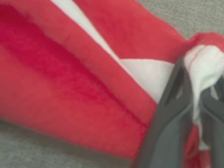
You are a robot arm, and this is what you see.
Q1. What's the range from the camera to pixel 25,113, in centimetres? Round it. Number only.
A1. 12

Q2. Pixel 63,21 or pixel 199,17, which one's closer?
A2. pixel 63,21

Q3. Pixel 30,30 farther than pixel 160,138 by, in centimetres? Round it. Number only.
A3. 6

